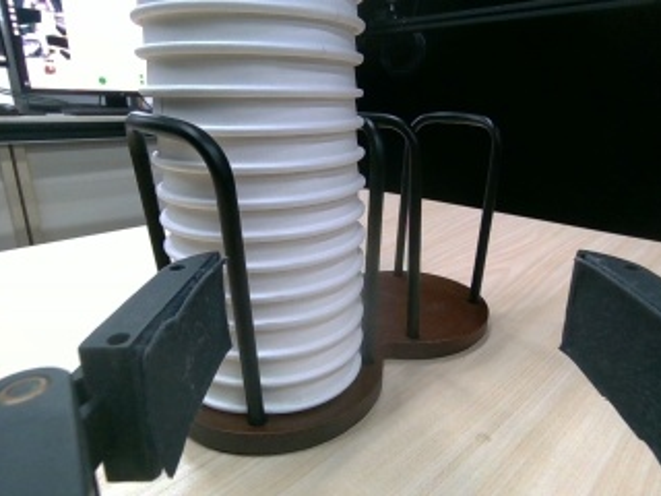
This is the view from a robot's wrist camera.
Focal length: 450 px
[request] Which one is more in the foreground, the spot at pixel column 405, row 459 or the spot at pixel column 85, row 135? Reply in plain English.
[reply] From the camera's viewpoint, the closer of the spot at pixel column 405, row 459 and the spot at pixel column 85, row 135 is the spot at pixel column 405, row 459.
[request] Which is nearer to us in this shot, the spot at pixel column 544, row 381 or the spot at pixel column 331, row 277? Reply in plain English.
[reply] In this photo, of the spot at pixel column 544, row 381 and the spot at pixel column 331, row 277, the one closer to the camera is the spot at pixel column 331, row 277.
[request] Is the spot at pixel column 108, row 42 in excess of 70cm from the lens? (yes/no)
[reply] yes
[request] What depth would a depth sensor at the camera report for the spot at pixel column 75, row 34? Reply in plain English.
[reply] The distance from the camera to the spot at pixel column 75, row 34 is 150.4cm.
